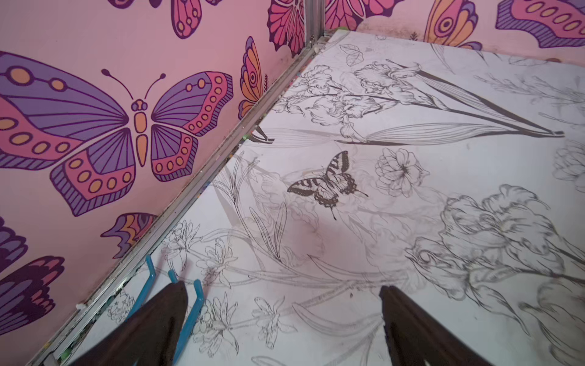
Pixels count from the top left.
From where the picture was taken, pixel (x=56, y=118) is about 190 mm away.
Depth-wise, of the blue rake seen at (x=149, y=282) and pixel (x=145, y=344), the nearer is pixel (x=145, y=344).
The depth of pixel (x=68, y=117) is 197 mm.
